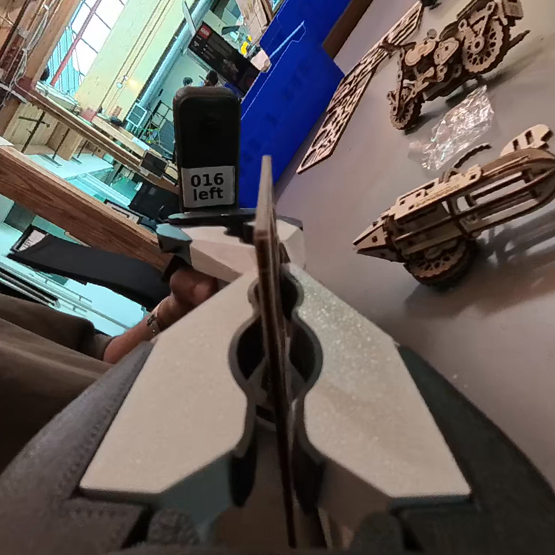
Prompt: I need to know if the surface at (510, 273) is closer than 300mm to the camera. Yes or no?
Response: yes

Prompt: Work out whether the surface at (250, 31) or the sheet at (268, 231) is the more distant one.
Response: surface at (250, 31)

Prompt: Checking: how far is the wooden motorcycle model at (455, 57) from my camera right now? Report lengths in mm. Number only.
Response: 326

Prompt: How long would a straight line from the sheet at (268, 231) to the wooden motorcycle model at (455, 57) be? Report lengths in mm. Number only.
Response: 304

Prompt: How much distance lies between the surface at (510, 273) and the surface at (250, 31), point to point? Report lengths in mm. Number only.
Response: 1457

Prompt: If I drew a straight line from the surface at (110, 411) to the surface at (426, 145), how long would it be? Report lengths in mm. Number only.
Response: 320

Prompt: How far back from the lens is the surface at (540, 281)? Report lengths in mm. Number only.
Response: 188

